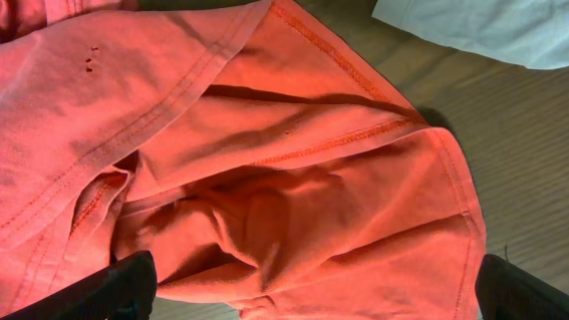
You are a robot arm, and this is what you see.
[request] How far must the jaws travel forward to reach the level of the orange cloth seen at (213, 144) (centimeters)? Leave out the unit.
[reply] 11.5
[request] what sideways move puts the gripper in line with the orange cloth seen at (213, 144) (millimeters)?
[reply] left by 65
